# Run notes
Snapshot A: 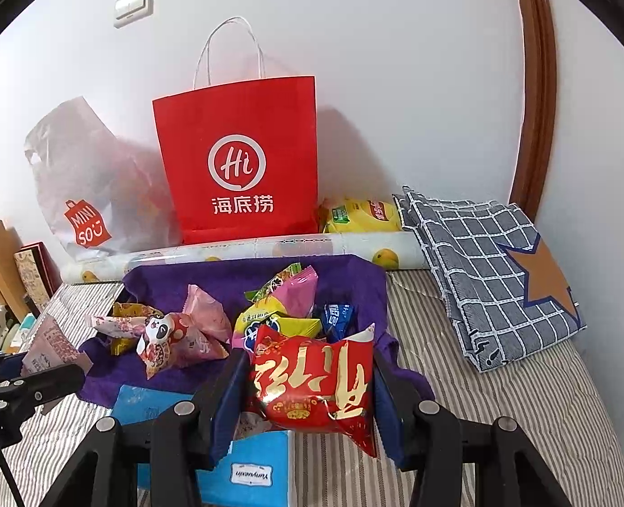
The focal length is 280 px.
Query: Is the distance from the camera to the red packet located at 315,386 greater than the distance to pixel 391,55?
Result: no
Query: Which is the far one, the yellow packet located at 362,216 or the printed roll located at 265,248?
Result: the yellow packet
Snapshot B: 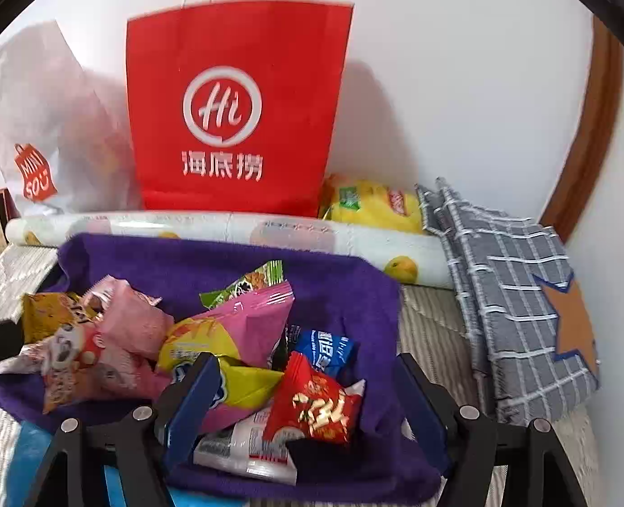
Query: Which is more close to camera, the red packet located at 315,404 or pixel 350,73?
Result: the red packet located at 315,404
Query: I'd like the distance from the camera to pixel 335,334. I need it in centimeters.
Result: 22.6 centimetres
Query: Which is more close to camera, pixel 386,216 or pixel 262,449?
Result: pixel 262,449
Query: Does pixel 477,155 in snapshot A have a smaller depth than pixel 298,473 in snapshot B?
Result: no
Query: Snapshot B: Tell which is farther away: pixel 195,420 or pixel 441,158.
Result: pixel 441,158
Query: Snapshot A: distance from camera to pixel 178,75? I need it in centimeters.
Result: 38.4 centimetres
